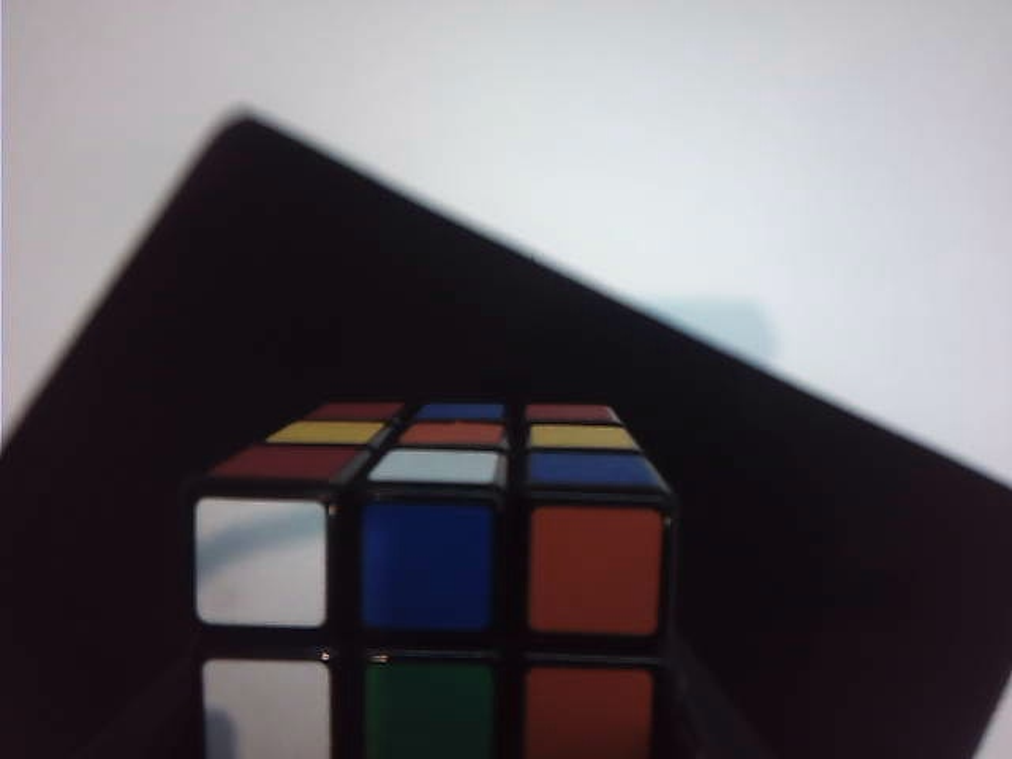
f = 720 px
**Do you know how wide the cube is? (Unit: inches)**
0.6 inches.

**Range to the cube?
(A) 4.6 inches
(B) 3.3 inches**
B

